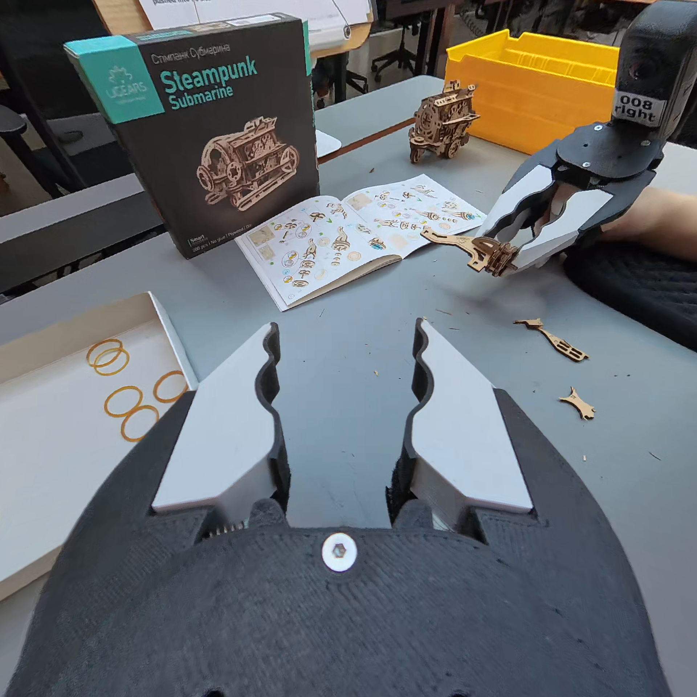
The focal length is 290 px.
Not the pixel distance, the real one: how far is the spot at [583, 470] from the spot at [539, 240]?
Options: 54 cm | 18 cm | 32 cm | 93 cm
18 cm
Not the pixel distance, the real one: how far is the spot at [392, 189] from the spot at [311, 262]?
Options: 41 cm | 19 cm
19 cm
Not the pixel distance, the real one: how far is the spot at [54, 452] from the spot at [421, 565]?
Options: 129 cm | 61 cm | 29 cm
29 cm
Which is the far one, the spot at [311, 262] or the spot at [421, 565]?
Options: the spot at [311, 262] | the spot at [421, 565]
the spot at [311, 262]
